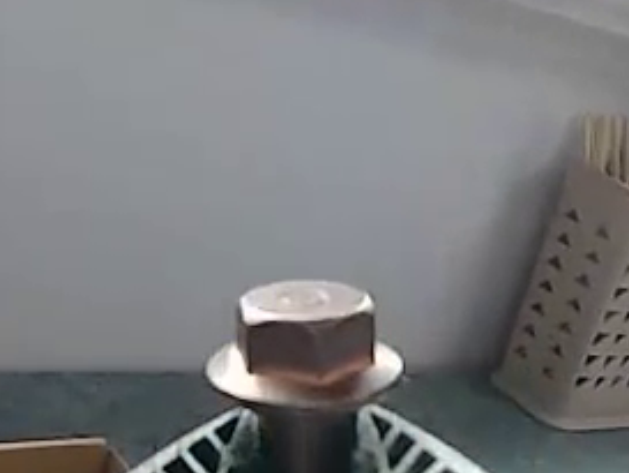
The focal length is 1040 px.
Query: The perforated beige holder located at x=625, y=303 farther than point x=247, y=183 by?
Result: by 8.8 cm
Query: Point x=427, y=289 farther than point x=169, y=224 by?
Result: by 11.7 cm
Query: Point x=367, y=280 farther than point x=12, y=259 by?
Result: by 12.3 cm
